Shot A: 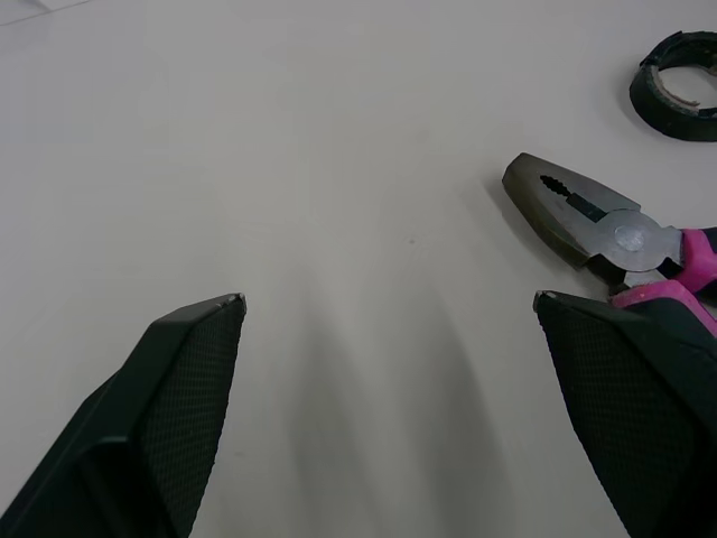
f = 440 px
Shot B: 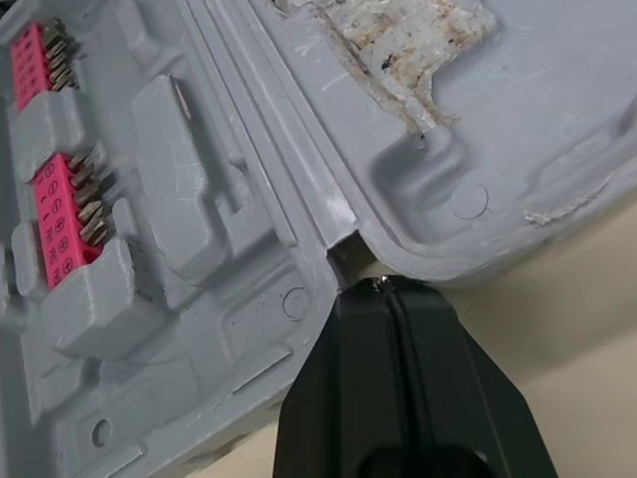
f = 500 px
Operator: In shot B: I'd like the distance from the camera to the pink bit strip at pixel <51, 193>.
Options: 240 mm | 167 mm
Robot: 167 mm
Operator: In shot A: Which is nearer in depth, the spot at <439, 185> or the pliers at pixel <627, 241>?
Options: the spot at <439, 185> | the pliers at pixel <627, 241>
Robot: the pliers at pixel <627, 241>
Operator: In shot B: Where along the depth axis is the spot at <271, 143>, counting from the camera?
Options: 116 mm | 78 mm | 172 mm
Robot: 116 mm
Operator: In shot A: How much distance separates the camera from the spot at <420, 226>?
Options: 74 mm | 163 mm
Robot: 163 mm
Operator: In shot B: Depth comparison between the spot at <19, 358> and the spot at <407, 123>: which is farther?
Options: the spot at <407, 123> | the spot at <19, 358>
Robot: the spot at <19, 358>
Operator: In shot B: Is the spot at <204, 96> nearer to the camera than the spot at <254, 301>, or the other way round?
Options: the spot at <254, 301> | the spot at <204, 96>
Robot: the spot at <254, 301>
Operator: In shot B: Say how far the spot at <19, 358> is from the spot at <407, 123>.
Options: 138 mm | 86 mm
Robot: 138 mm
